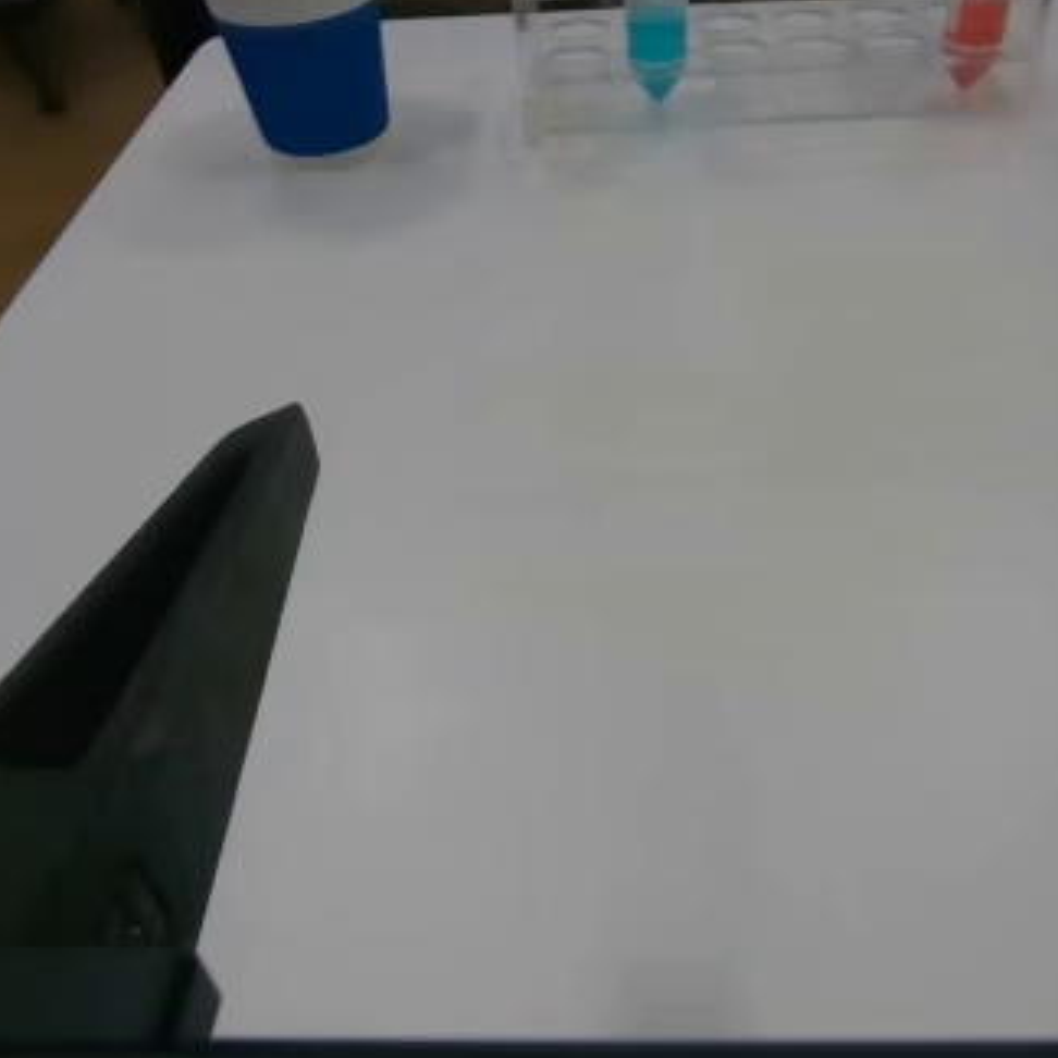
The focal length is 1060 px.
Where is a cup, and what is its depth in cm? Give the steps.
Pixel: (288, 66)
Edges: (223, 41), (380, 28)
Size in the image = √((380 - 223)² + (41 - 28)²) = 158 px
Physical size ≈ 6.5 cm
Distance = focal length · physical size / size in the image = 1060 · 6.5 / 158 = 43.6 cm
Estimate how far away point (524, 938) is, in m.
0.23
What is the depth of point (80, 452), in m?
0.35
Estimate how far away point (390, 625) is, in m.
0.29
